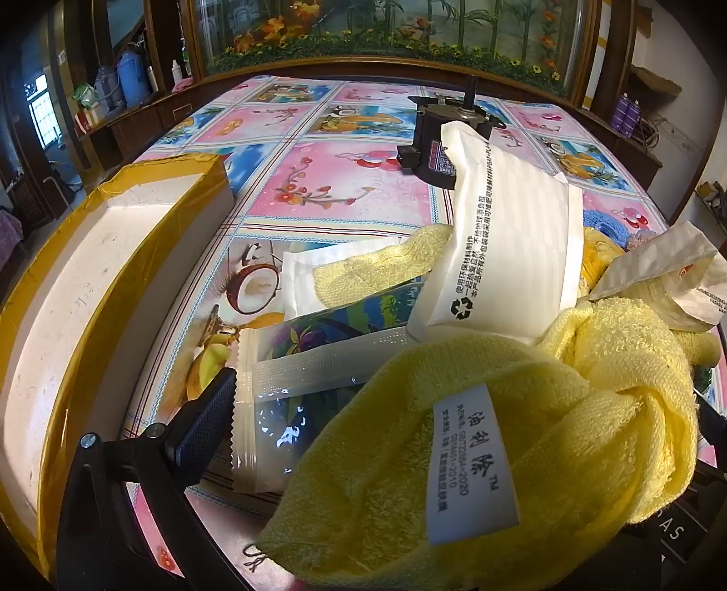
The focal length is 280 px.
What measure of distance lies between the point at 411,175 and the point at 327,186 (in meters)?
0.07

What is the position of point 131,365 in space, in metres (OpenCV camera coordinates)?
(-0.111, 0.033, 0.100)

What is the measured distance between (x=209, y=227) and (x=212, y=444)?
13.2 cm

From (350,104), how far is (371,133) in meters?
0.12

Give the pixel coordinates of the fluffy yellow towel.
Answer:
[522, 409]

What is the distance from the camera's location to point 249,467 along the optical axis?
83 mm

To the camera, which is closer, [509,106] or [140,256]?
[140,256]

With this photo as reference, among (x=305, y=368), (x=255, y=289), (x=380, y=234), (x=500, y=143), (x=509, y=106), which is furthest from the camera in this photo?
(x=509, y=106)

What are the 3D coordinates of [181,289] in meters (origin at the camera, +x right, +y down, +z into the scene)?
(-0.103, -0.005, 0.138)

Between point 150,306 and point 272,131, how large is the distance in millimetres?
247

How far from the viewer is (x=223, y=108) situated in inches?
12.79

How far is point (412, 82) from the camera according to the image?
0.43 m

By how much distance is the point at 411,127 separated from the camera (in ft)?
0.88

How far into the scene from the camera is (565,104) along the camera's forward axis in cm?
75.5

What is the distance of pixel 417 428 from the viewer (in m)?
0.06

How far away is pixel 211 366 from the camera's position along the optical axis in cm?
11.3

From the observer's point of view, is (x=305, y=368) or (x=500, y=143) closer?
(x=305, y=368)

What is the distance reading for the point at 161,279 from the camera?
0.12 m
